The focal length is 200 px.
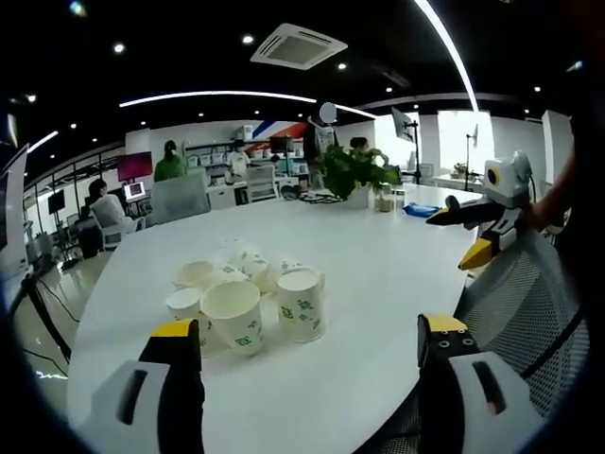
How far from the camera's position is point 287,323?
0.764 ft

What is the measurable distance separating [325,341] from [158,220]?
5.144 feet

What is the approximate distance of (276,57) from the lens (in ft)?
6.268

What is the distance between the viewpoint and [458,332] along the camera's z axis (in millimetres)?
65

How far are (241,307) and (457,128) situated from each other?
5.970 meters

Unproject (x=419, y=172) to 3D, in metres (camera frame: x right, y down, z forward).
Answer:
(1.282, -0.617, 1.980)

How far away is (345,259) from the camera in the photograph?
1.494ft

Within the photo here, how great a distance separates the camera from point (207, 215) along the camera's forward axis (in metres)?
1.029

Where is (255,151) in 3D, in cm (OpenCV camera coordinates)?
(-146.1, -211.1, 526.6)

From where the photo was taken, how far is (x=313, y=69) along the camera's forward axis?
2.990 meters

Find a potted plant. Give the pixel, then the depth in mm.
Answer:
(354, 170), 808 mm

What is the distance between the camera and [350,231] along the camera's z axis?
637 mm

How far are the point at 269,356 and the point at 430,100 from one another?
6.152 metres

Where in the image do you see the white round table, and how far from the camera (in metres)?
(378, 274), 0.379 metres

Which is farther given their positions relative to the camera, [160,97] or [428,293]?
[160,97]

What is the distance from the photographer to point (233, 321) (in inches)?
6.99

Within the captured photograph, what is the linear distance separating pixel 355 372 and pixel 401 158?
5592 mm

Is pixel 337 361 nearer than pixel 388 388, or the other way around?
pixel 388 388

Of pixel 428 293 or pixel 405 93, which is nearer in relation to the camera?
pixel 428 293
